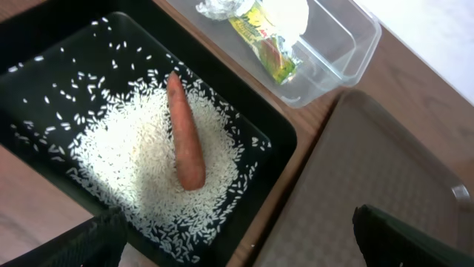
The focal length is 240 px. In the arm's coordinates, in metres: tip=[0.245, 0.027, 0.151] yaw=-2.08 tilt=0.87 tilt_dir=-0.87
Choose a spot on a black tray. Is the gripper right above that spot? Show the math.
Black tray: pixel (33, 32)
Going straight down, the gripper lands at: (174, 218)
Offset right in the picture: about -0.145 m
Offset up in the picture: about 0.161 m
Picture right, in the arm's axes = (cos(yaw), sin(yaw)) = (cos(-2.08), sin(-2.08)) = (-0.487, -0.873)
Picture up, in the arm's axes = (-sin(yaw), cos(yaw)) = (0.873, -0.487)
Move = offset right * picture right + offset up * picture up = -0.145 * (-0.487, -0.873) + 0.161 * (0.873, -0.487) = (0.211, 0.048) m
New position = tip + move = (0.245, 0.027) + (0.211, 0.048) = (0.456, 0.075) m
Distance to move = sqrt(0.211^2 + 0.048^2) = 0.216 m
Lined up (within 0.02 m)? 0.216 >= 0.02, so no
